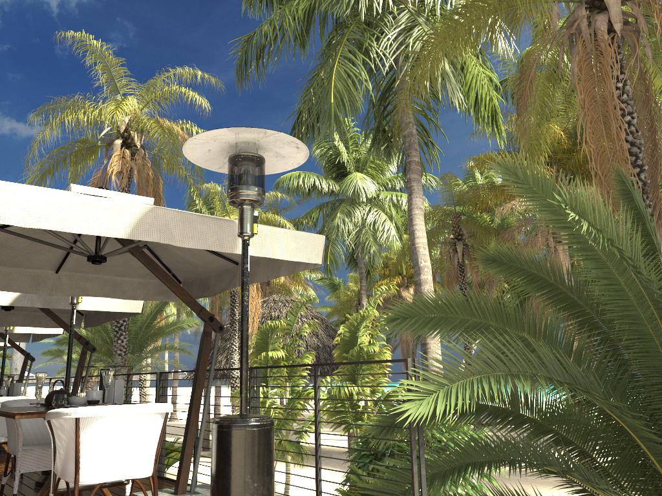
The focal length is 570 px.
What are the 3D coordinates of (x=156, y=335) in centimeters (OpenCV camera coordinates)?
(-533, 300, 1748)

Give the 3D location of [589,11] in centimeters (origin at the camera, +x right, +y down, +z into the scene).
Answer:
(328, -286, 726)

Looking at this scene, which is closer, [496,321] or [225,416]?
[225,416]

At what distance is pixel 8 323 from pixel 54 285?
11.1 ft

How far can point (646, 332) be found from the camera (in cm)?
417

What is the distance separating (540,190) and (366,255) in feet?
76.7

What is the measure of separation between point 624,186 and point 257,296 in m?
16.2

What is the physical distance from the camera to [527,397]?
15.4 ft

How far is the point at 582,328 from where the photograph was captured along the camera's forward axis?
486cm

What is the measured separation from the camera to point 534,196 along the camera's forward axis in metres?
4.41

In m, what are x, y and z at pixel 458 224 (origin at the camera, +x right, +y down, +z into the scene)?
(4.49, -0.44, 20.16)

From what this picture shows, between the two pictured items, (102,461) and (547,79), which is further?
(547,79)

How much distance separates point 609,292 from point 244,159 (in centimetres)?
284

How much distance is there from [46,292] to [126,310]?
1.44m

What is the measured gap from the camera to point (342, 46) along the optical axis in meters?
12.0

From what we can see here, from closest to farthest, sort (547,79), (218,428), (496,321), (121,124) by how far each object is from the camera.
(218,428)
(496,321)
(547,79)
(121,124)

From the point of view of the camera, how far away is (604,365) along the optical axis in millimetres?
4284

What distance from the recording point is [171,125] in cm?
1709

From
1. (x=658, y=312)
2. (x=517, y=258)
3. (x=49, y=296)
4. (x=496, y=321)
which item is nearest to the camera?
(x=658, y=312)

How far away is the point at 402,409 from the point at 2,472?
5182 mm

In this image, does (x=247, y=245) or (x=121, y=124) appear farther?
(x=121, y=124)

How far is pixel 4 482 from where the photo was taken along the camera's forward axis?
4322mm

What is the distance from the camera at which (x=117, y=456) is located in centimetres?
297
